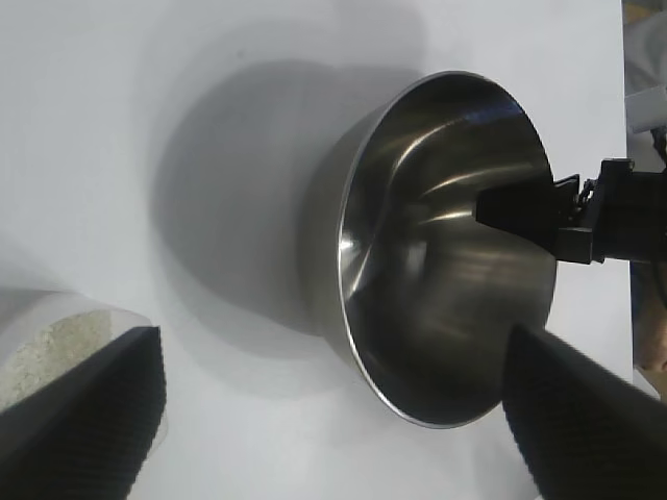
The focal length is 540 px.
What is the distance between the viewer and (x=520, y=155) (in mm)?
365

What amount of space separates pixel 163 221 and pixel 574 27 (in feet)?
1.824

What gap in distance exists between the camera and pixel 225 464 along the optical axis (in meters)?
0.348

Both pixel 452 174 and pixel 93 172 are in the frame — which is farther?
pixel 452 174

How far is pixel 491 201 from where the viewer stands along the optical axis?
1.248 ft

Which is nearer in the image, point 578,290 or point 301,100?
point 301,100

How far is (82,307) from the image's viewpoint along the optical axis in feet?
0.866

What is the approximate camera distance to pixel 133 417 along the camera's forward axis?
0.106m

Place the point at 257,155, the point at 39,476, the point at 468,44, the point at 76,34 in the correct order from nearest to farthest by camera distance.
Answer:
the point at 39,476 → the point at 76,34 → the point at 257,155 → the point at 468,44

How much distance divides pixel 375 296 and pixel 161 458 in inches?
6.87

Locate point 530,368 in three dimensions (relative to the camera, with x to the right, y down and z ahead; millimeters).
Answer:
(39, 27, 109)

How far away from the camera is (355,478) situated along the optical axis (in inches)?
16.51

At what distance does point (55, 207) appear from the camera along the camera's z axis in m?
0.283

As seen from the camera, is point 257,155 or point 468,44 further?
point 468,44

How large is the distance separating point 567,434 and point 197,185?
0.279 m

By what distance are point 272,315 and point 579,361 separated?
0.288 meters

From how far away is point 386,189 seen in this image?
0.390 metres

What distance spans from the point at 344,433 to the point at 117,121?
274 millimetres

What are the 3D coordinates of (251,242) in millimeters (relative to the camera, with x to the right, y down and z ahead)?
(-59, 4, 361)

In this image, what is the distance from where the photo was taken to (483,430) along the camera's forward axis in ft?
1.699

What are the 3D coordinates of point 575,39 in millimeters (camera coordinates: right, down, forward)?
(280, -235, 646)

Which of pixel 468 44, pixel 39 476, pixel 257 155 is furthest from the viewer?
pixel 468 44

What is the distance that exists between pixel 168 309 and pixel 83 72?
140 mm
